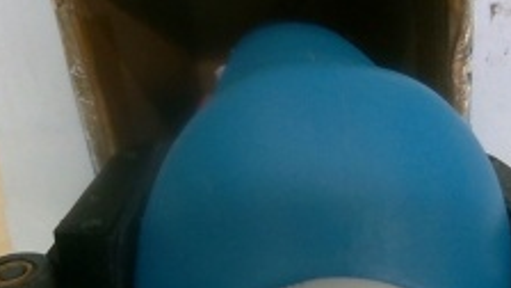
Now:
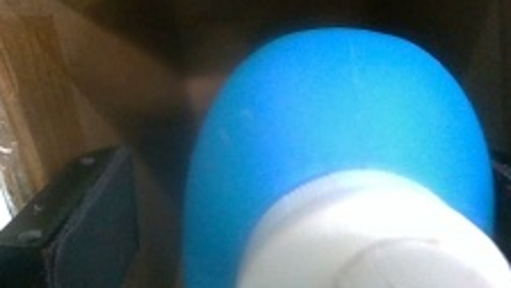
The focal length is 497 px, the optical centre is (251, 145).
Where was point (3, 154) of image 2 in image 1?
[85, 103]
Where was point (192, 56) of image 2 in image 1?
[205, 43]
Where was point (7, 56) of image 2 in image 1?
[89, 42]
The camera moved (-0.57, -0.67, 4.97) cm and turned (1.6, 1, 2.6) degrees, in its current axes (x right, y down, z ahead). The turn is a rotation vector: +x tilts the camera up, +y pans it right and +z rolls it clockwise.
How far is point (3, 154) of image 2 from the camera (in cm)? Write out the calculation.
Same point in image 1: (85, 103)
Lens distortion: small
Without the rotation = (85, 103) rotated by (-1.6, -1, -2.6) degrees = (74, 125)
Disparity in x = 74 − 3 = 71 px
Pixels from centre = 74 − 251 = -177 px
Depth = (focal length × move right − pixels from centre × move ahead) ÷ disparity = (497 × (-0.57) − (-177) × 4.97) ÷ 71 = (-283.29 − (-879.69)) ÷ 71 = 596.4 ÷ 71 = 8.4 cm
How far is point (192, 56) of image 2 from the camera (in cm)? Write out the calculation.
Same point in image 1: (205, 43)
Lens distortion: small
Without the rotation = (205, 43) rotated by (-1.6, -1, -2.6) degrees = (192, 60)
Disparity in y = 60 − 56 = 4 px, too small to triangulate
Depth ≈ 23.6 cm
